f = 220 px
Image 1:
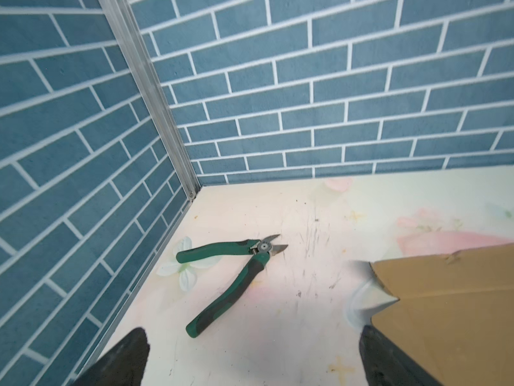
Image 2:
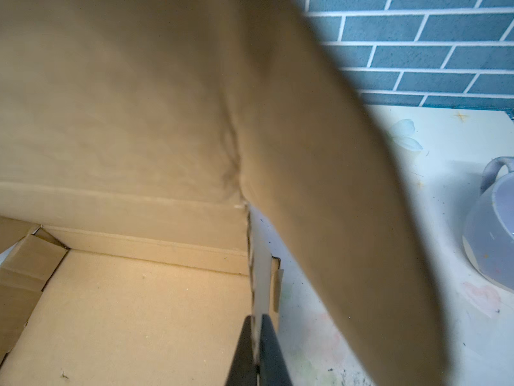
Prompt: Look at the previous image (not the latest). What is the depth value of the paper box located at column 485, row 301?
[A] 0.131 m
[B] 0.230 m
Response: B

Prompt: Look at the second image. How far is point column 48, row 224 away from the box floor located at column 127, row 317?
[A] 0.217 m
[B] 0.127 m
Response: B

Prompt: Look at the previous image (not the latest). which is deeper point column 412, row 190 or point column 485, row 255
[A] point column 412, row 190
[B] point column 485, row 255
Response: A

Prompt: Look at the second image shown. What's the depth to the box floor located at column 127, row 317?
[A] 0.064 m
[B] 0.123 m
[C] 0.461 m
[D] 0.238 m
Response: D

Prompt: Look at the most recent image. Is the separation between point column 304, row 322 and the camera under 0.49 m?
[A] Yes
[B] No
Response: A

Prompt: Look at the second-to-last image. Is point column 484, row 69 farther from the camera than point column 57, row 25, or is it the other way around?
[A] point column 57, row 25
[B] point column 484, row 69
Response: B

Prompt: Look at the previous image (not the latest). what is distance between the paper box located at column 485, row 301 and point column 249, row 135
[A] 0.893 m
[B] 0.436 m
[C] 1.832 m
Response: B

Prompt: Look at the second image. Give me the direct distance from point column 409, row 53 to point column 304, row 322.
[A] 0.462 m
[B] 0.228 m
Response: A

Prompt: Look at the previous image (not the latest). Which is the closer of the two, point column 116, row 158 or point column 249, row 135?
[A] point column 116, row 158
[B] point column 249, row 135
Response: A

